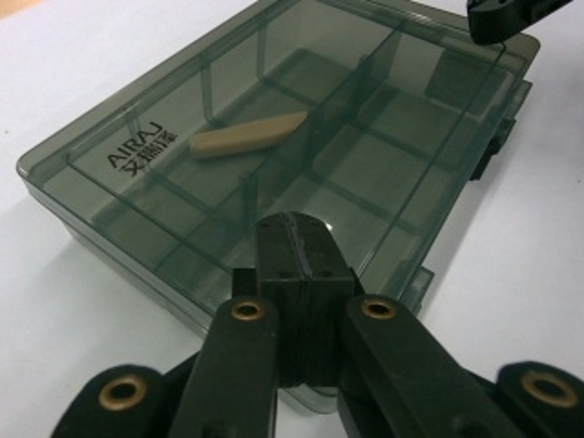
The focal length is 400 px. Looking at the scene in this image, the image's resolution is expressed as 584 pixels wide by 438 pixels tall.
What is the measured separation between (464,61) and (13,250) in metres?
0.240

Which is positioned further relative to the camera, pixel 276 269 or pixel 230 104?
pixel 230 104

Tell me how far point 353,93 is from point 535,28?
203 millimetres

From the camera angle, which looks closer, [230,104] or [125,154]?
[125,154]

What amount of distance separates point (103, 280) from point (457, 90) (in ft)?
0.686

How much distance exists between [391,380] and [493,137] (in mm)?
161

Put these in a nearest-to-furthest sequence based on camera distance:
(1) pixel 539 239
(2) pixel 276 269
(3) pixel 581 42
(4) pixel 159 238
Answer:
(2) pixel 276 269, (4) pixel 159 238, (1) pixel 539 239, (3) pixel 581 42

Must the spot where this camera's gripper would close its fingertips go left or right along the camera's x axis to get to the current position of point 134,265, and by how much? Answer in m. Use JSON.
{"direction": "left", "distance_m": 0.050}

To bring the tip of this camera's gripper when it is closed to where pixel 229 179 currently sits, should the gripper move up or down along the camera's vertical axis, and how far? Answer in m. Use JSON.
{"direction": "up", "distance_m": 0.027}

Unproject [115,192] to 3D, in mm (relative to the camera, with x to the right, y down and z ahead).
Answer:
(-84, -13, 182)

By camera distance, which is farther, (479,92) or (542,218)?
(479,92)

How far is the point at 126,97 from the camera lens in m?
0.163

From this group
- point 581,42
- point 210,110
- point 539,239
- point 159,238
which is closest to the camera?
point 159,238

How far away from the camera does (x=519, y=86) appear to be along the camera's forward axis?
19.6cm

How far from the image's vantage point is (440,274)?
178 mm

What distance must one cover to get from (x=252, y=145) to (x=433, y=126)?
0.104 metres

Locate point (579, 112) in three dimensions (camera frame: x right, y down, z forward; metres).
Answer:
(0.173, -0.065, 0.255)

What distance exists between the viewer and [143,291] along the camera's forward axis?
0.157 meters

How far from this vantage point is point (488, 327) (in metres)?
0.166

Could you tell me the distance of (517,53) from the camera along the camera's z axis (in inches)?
7.90

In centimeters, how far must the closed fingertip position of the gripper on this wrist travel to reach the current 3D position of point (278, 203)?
7.6

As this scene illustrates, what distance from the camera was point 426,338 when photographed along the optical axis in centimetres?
6.7

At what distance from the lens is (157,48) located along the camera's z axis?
259 millimetres

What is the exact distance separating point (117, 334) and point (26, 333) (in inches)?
1.39

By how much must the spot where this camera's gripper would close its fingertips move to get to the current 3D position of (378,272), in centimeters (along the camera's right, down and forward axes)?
(3.8, 1.6, 6.1)

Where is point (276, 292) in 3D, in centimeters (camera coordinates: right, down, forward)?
(-0.3, 1.5, 8.1)

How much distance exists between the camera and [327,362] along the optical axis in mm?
83
